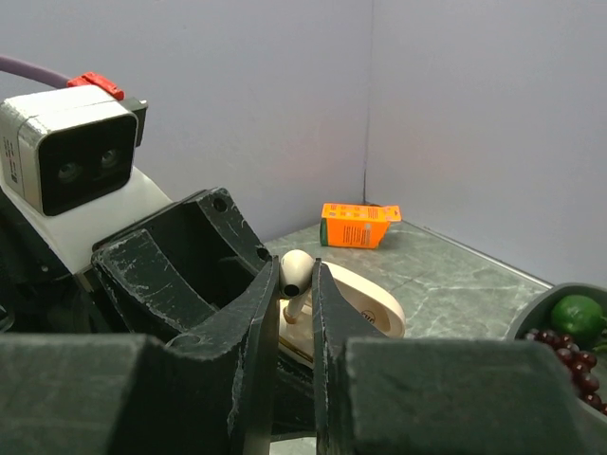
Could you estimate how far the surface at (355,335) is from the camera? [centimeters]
Its depth is about 7.9 centimeters.

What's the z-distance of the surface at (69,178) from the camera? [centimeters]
14.2 centimeters or so.

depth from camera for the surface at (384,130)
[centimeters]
Roughly 89.5 centimeters.

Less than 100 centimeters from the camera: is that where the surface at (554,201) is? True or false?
true

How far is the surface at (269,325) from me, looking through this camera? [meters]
Maybe 0.100 meters.

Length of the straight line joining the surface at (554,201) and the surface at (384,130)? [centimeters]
Around 39.8 centimeters.

